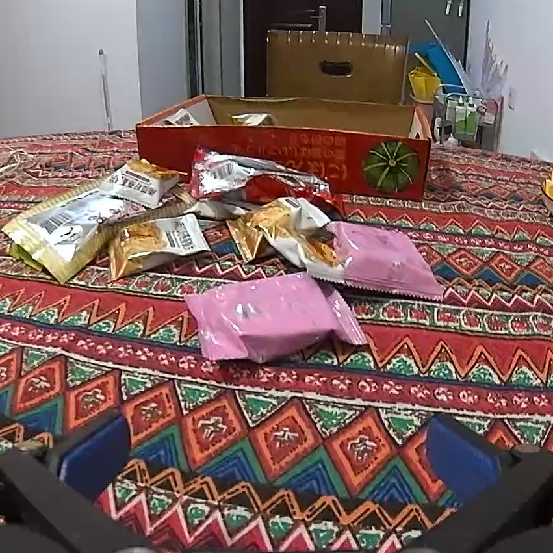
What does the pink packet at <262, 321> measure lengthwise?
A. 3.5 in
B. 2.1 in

A.

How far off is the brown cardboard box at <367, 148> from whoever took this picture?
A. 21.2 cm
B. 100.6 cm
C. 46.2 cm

C.

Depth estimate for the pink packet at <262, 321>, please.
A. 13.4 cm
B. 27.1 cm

B.

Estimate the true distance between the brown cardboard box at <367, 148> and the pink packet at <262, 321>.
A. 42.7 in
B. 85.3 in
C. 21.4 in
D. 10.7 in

D.

